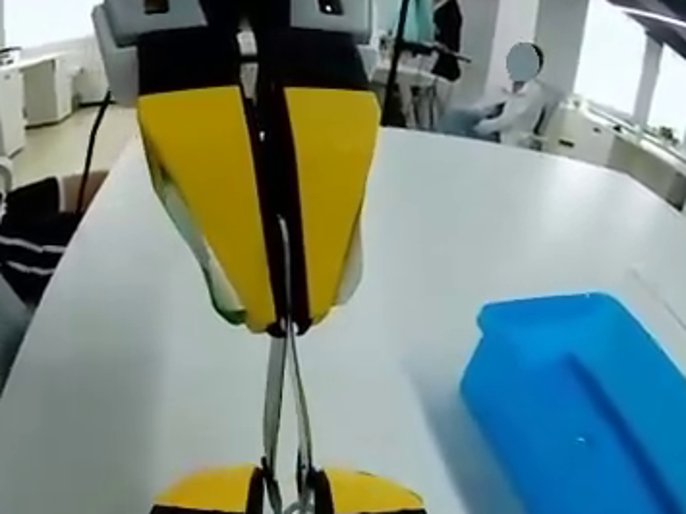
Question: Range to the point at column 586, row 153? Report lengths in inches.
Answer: About 110.0 in.

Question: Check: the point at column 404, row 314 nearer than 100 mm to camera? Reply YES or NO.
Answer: NO.

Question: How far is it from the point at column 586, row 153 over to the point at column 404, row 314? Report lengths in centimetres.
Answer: About 329.9 cm.

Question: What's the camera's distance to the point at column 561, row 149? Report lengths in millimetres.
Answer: About 3206 mm.

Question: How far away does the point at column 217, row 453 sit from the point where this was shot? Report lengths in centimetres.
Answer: About 15.8 cm.

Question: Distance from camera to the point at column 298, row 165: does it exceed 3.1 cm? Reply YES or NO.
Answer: YES.

